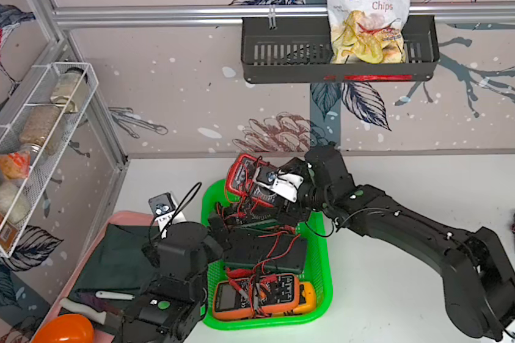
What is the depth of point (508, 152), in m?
1.250
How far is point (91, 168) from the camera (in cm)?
115.7
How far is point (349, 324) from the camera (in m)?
0.918
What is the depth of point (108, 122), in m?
1.180
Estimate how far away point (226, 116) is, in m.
1.199
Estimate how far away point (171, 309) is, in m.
0.590
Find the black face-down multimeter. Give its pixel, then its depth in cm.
(271, 248), 91.8 cm
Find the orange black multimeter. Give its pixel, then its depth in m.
(261, 295), 0.865 m
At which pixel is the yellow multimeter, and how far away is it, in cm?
(306, 304), 89.3 cm
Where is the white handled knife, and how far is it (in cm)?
(84, 310), 91.6 cm
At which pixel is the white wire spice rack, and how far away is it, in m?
(52, 97), 0.852 m
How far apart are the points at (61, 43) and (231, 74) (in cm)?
37.1
